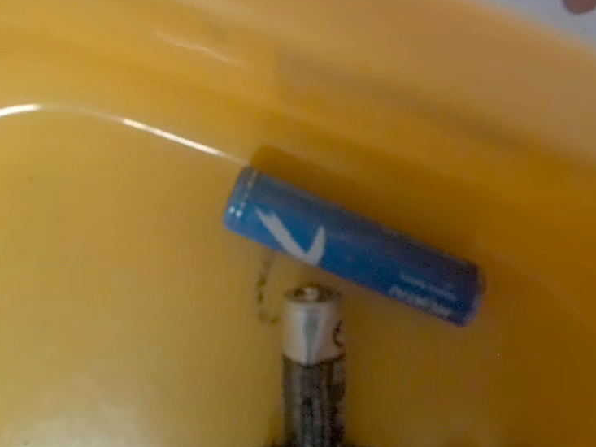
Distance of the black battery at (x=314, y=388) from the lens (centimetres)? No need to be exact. Depth: 9 centimetres.
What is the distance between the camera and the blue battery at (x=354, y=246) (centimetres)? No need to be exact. Roughly 9 centimetres.
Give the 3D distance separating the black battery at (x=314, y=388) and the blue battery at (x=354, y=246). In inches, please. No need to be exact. roughly 1 inch
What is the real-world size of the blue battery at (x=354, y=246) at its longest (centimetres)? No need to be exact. I'd put the blue battery at (x=354, y=246) at 4 centimetres.
